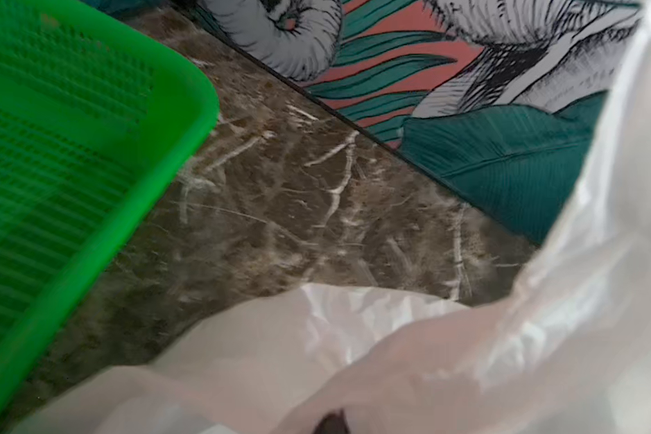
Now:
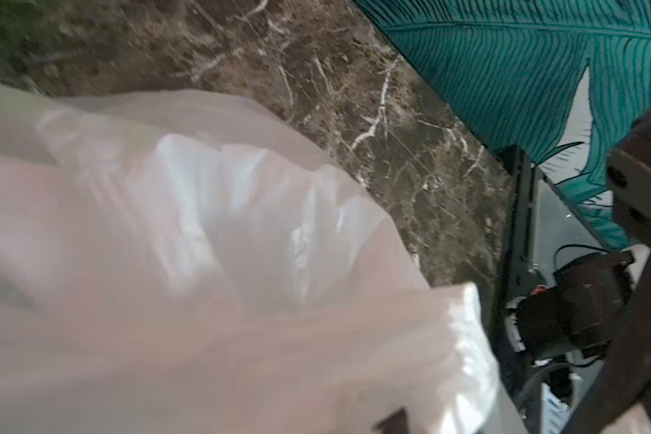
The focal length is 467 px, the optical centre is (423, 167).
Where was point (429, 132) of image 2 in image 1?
[509, 273]
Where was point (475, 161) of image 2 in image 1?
hidden
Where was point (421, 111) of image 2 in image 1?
[496, 254]
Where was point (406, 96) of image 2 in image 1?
[479, 244]
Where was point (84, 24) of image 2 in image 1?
[197, 287]
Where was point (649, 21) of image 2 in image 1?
out of view
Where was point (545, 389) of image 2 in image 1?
out of view
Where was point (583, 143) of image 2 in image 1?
out of view
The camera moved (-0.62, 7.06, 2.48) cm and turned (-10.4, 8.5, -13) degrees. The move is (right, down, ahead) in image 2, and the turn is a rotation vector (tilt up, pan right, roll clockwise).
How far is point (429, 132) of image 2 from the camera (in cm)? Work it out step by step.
Same point in image 1: (509, 273)
Lens distortion: small, but non-square pixels can throw off triangulation
Depth: about 59.2 cm
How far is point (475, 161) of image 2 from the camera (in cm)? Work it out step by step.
Same point in image 1: hidden, so can't triangulate
Depth: about 64.1 cm
